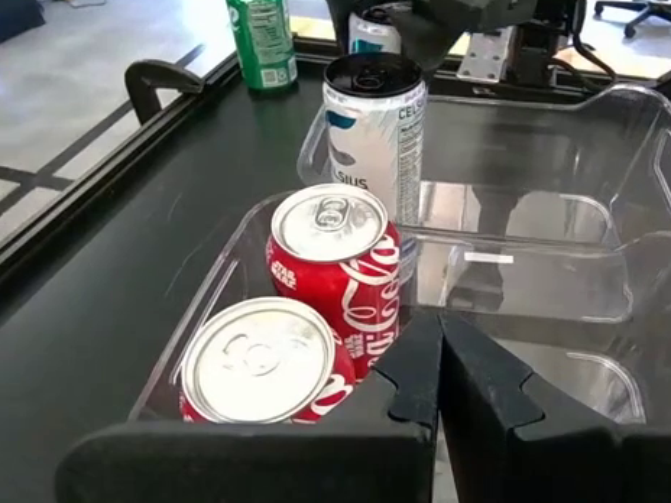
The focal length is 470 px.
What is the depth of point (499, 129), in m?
0.422
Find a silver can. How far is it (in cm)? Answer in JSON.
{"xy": [372, 32], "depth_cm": 29.2}
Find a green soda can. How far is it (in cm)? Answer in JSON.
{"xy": [263, 64], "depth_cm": 53.8}
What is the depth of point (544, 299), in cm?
35.0
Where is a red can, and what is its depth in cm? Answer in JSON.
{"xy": [266, 363], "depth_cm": 16.4}
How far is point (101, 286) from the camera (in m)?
0.355
